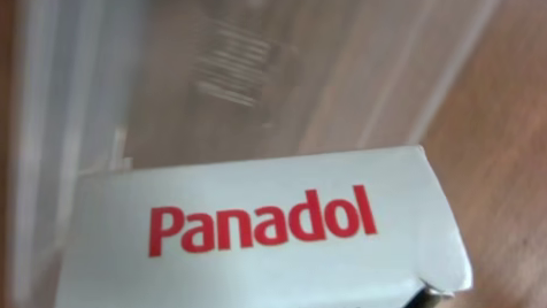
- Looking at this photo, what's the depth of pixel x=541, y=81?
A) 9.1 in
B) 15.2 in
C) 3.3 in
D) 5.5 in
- A) 9.1 in
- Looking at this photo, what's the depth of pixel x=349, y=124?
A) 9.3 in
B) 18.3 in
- A) 9.3 in
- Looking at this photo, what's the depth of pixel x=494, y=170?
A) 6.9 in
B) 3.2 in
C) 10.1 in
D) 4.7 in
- C) 10.1 in
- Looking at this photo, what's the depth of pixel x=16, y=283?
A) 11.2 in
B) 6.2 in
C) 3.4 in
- A) 11.2 in
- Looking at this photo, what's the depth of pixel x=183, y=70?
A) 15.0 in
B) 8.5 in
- B) 8.5 in
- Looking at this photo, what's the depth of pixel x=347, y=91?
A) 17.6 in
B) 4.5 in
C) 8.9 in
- C) 8.9 in
